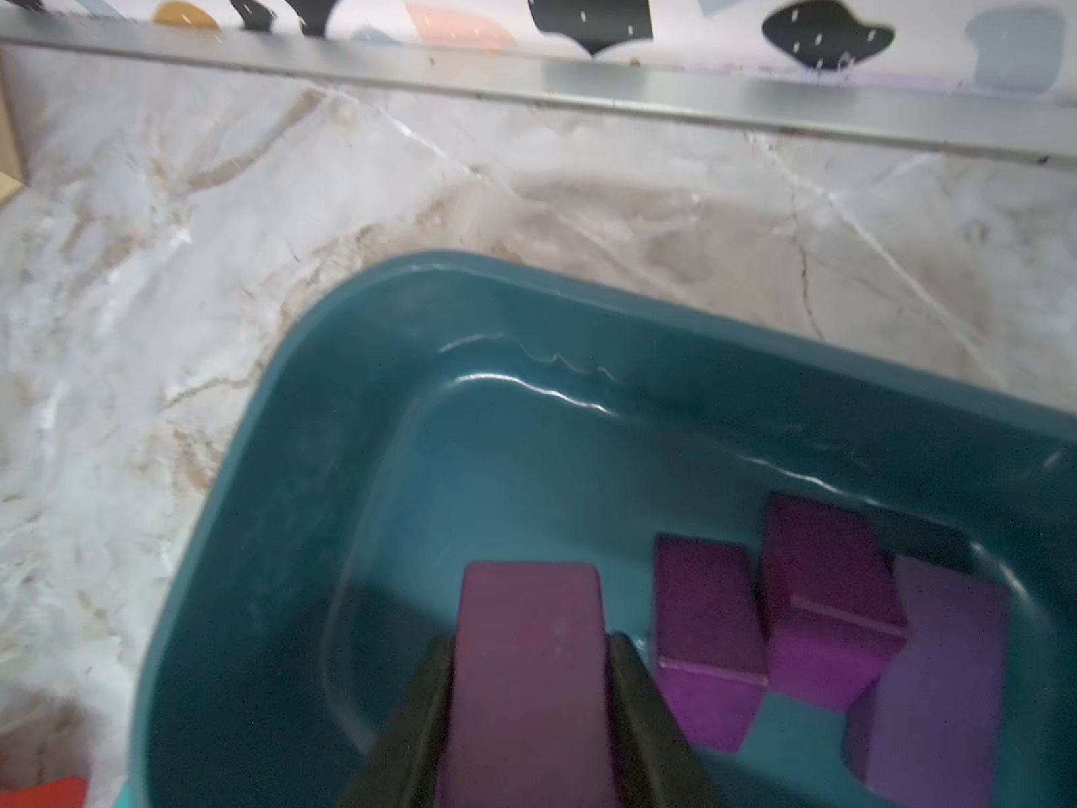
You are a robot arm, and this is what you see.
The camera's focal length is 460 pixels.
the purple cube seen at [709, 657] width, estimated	0.030m.
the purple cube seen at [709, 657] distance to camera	0.123m.
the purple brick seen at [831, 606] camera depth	0.124m.
